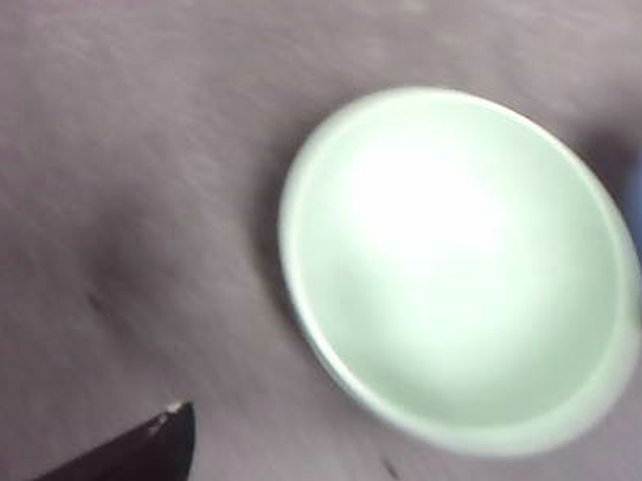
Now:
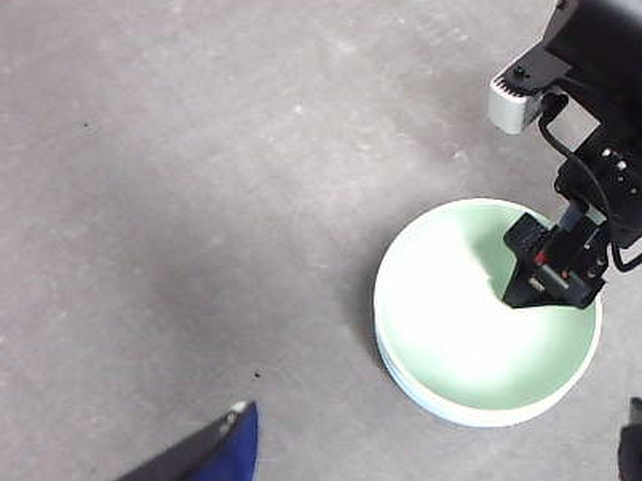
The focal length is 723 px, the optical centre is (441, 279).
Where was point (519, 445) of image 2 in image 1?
out of view
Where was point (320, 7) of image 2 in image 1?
out of view
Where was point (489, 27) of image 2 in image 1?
out of view
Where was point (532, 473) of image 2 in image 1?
out of view
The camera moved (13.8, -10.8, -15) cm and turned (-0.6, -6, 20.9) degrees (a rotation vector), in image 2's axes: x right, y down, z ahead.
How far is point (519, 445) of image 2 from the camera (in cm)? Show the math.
Match in image 1: out of view, so can't triangulate
Depth ≈ 48.3 cm
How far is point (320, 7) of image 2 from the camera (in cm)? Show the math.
Match in image 1: out of view, so can't triangulate
Depth ≈ 62.7 cm
